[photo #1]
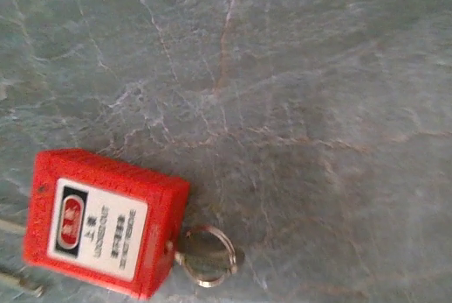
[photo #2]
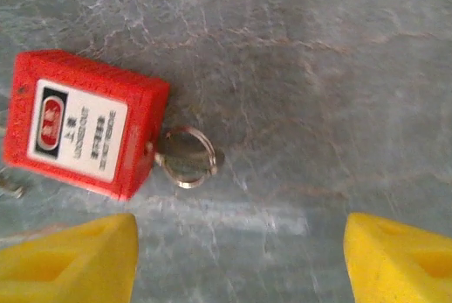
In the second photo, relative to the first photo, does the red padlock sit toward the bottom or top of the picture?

top

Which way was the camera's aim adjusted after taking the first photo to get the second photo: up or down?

down

